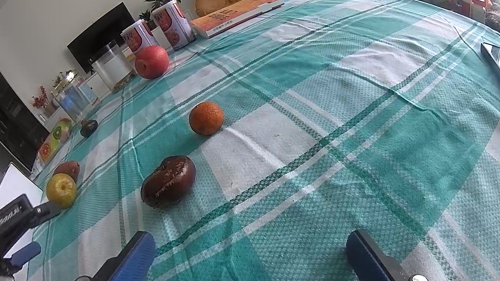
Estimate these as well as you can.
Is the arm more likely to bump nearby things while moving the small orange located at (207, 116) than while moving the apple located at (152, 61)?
No
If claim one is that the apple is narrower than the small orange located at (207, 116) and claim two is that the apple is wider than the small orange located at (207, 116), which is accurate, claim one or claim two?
Claim two
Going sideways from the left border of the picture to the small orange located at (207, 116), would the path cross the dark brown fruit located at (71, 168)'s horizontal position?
Yes
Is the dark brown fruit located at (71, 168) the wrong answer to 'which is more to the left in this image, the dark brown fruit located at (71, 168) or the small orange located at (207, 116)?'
No
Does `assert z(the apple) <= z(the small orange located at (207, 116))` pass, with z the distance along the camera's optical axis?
No
